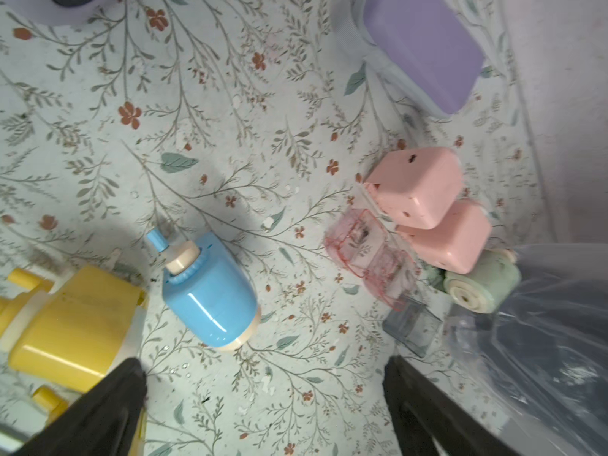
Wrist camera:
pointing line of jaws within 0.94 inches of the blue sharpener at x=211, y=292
no
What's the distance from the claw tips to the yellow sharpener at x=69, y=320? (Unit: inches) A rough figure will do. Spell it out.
five inches
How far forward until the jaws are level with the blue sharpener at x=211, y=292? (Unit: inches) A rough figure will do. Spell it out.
three inches
